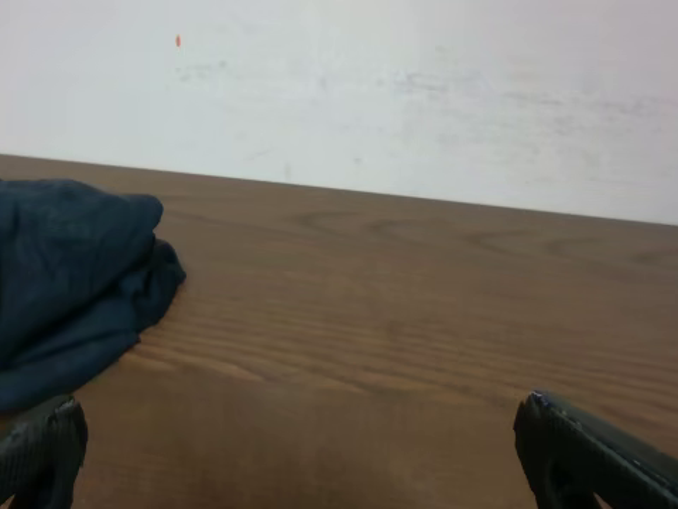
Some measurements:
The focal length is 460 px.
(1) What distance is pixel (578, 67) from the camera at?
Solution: 55.1 cm
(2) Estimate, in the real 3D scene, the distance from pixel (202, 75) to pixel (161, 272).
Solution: 30.2 cm
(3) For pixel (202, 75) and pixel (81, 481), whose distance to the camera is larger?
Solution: Pixel (202, 75)
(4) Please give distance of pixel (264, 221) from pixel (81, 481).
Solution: 33.0 cm
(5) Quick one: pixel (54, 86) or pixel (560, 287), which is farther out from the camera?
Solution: Pixel (54, 86)
